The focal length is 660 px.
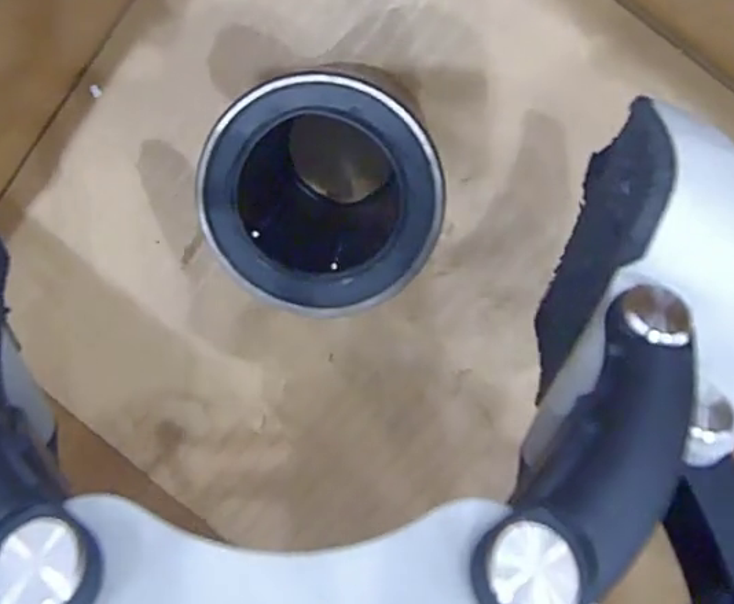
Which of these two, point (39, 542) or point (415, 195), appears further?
point (415, 195)

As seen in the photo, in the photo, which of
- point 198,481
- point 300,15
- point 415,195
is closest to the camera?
point 415,195

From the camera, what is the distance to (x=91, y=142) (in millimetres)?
199

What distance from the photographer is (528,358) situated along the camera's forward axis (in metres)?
0.22

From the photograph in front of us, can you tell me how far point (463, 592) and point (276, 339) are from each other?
16.0 centimetres

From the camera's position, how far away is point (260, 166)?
0.14m

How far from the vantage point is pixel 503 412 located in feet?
0.73

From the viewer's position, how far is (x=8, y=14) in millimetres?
128

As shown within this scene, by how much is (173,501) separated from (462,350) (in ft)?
0.37

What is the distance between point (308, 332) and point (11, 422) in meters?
0.14

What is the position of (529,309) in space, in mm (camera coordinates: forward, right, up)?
(210, 49, -2)

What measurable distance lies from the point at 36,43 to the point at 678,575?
0.25 meters

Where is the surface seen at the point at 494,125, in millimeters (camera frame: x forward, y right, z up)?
(189, 37, 51)

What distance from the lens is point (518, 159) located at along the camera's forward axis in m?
0.19

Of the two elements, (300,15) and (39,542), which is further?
(300,15)

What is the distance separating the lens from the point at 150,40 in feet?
0.61

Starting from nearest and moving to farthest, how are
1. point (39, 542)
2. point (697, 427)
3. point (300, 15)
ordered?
point (39, 542), point (697, 427), point (300, 15)

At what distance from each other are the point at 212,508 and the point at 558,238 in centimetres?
14.8

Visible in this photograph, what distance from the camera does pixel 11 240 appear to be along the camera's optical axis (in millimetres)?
213

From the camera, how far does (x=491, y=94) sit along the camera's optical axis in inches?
7.32

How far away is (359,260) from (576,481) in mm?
73

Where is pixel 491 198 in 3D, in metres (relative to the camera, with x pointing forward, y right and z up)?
(0.198, 0.036, 0.031)
